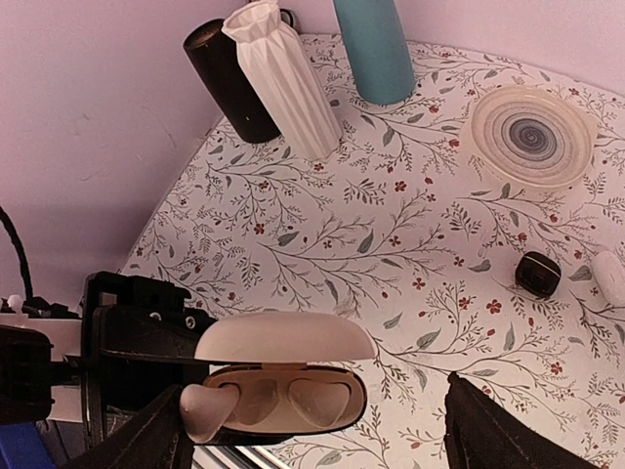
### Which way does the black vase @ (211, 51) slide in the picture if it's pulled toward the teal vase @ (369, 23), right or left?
right

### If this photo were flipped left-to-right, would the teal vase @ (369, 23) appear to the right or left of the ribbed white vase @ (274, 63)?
left

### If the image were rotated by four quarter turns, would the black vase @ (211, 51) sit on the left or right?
left

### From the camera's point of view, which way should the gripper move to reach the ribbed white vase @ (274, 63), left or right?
left

